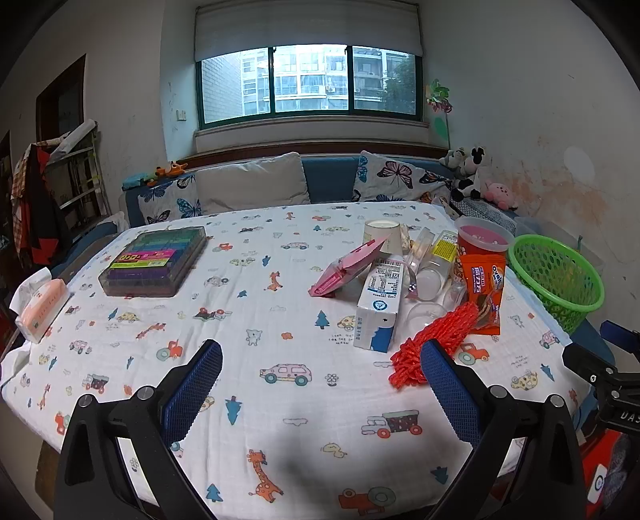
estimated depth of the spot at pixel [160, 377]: 22.4 centimeters
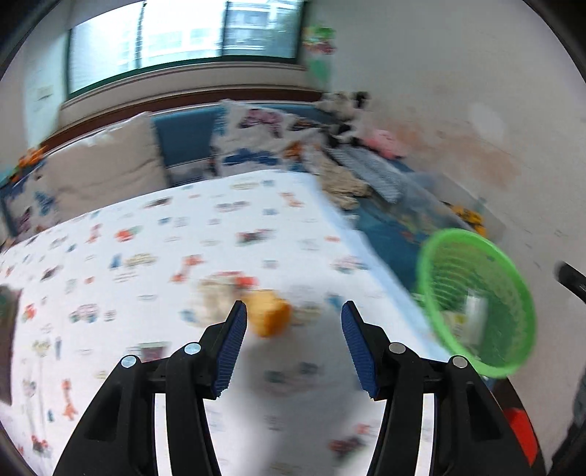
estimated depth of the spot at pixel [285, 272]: 28.1 centimeters
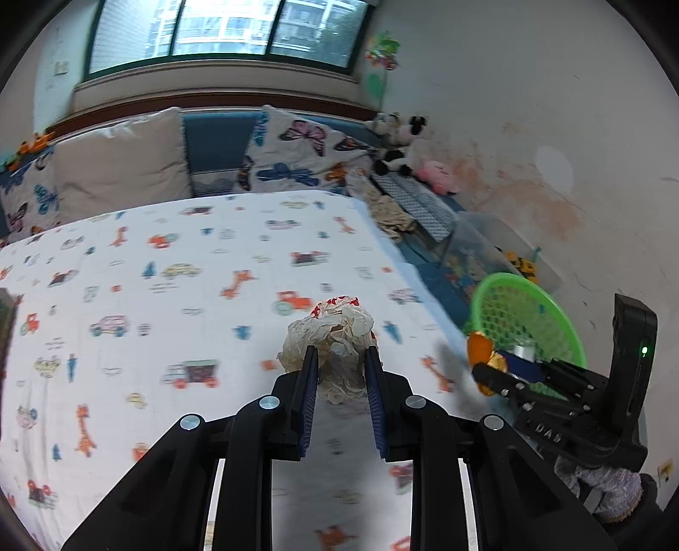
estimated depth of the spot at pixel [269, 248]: 34.8 centimeters
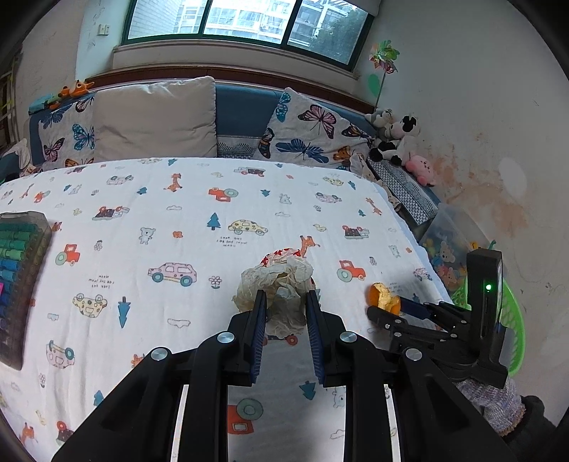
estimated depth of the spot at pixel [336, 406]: 15.7 centimeters
